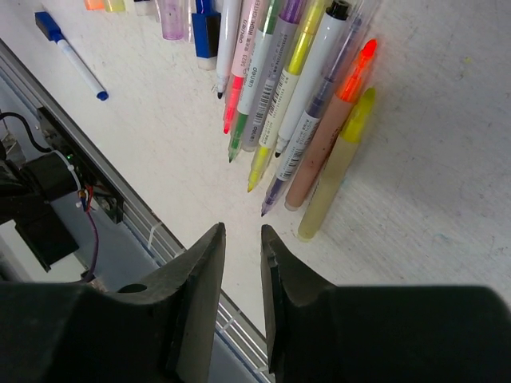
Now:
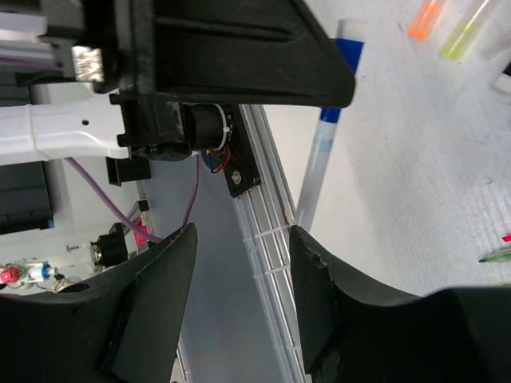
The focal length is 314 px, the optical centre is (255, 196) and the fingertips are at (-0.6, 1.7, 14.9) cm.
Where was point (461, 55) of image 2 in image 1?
[124, 4]
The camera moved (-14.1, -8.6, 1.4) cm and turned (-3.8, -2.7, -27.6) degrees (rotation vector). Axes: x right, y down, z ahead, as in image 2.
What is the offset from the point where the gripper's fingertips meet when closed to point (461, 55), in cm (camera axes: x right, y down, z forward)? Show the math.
Match in image 1: (124, 4)
Lens distortion: small
Without the rotation = (124, 4) rotated by (3.8, 2.7, 27.6) degrees = (246, -60)
Parallax in x = 246 − 461 = -215 px
Pixels from centre = 246 − 255 = -9 px
Depth = (focal length × move right − pixels from centre × move ahead) ÷ parallax = (314 × (-14.1) − (-9) × 1.4) ÷ (-215) = (-4427.4 − (-12.6)) ÷ (-215) = -4414.8 ÷ (-215) = 20.5 cm
Right of the camera ≈ 13.6 cm
Down from the camera ≈ -9.4 cm
From the fingertips = (right, down, depth) − fingertips = (13.6, -9.4, 20.5) − (-0.6, 1.7, 14.9) = (14.2, -11.1, 5.6) cm
Between the fingers? no
